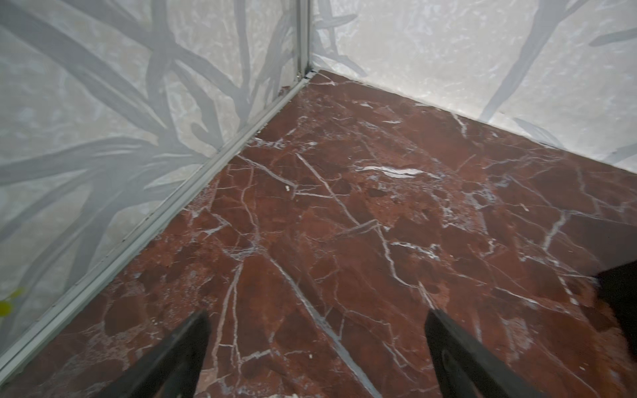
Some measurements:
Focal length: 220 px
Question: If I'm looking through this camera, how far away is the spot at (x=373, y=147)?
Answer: 14.0 inches from the camera.

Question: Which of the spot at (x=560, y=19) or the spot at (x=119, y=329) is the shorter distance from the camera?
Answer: Going with the spot at (x=119, y=329).

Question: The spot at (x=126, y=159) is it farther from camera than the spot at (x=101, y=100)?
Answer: Yes.

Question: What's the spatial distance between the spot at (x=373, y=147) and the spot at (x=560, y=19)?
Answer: I'd say 11.6 inches.

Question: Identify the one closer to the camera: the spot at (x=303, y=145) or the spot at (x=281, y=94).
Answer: The spot at (x=303, y=145), I think.

